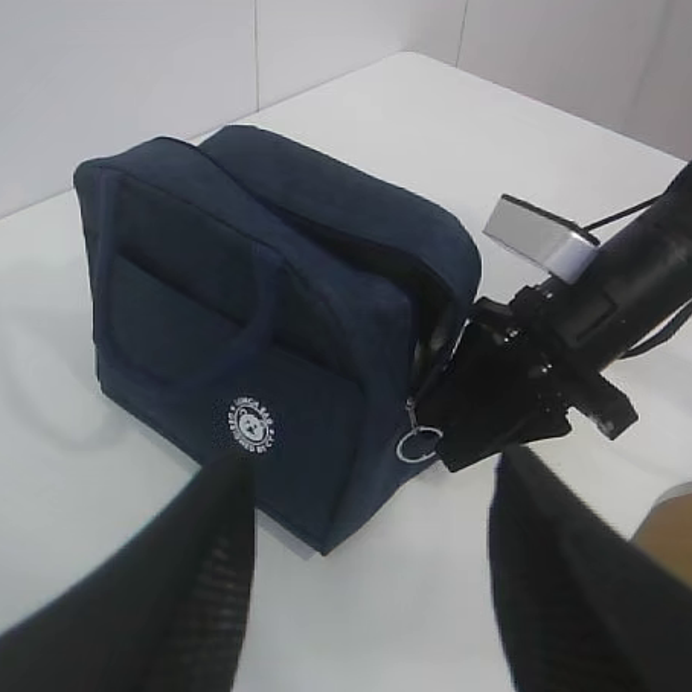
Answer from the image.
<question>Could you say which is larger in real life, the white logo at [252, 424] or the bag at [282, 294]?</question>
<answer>The bag.</answer>
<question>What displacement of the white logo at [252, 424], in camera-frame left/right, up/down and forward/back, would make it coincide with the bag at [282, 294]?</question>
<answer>2.4 centimetres to the right, 7.5 centimetres up, 6.1 centimetres back.</answer>
